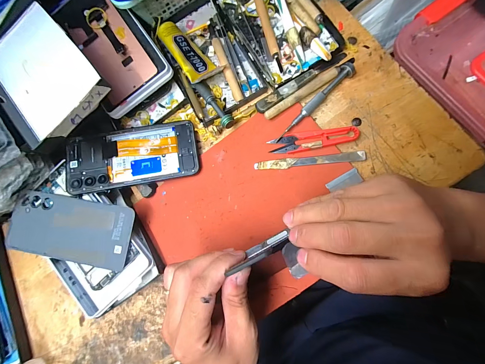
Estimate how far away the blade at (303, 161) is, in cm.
28.8
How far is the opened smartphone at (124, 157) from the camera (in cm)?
30.9
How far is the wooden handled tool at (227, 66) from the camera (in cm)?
32.0
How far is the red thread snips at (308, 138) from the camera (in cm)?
28.8
